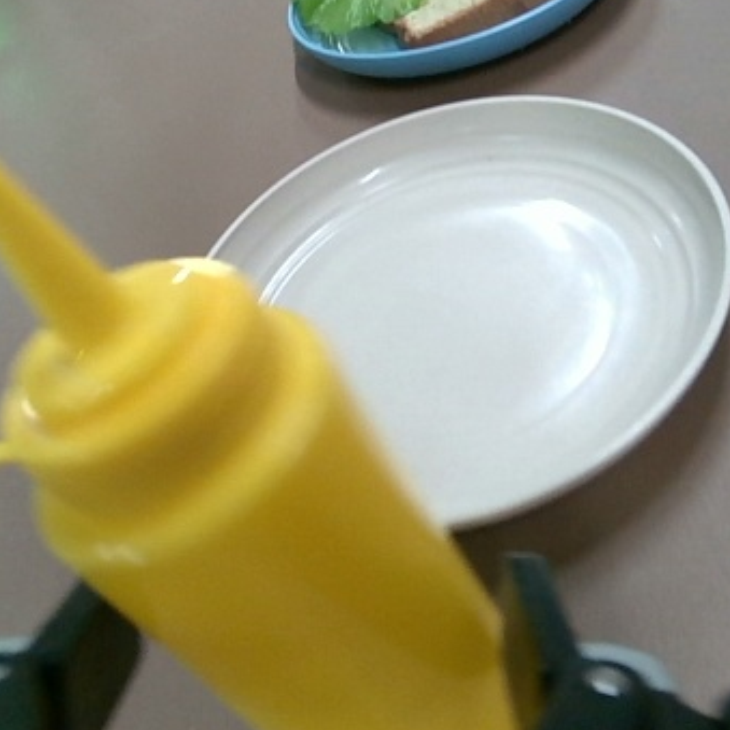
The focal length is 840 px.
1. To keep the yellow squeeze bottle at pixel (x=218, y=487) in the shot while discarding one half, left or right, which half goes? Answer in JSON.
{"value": "right"}
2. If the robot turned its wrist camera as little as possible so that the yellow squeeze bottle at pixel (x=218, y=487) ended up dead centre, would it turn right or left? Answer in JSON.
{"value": "left"}
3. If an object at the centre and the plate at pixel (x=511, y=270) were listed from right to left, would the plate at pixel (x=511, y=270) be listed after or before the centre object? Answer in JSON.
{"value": "before"}
